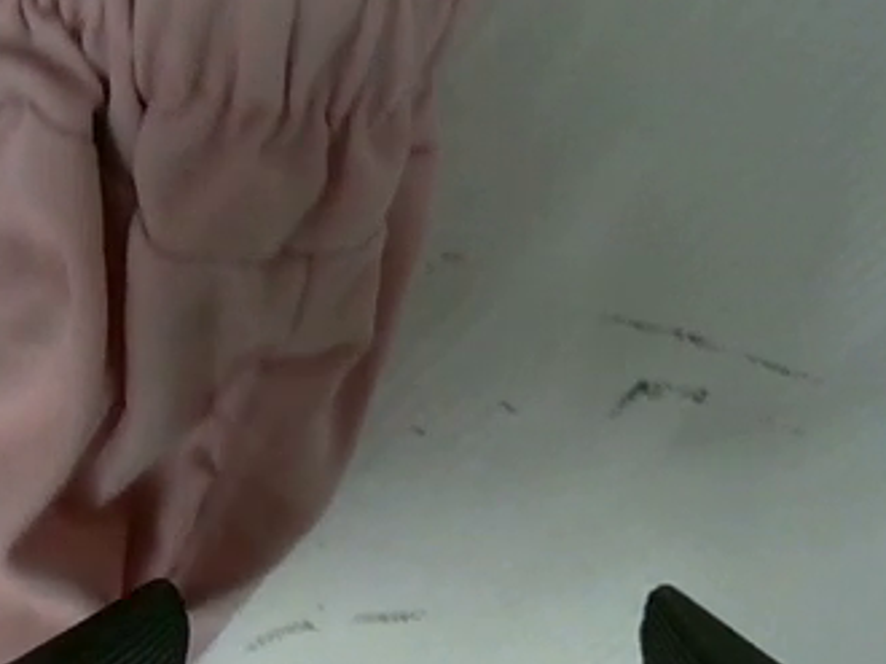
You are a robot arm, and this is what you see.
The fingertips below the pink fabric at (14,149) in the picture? yes
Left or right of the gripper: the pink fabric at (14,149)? left
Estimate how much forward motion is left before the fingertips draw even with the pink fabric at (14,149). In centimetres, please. 2.8
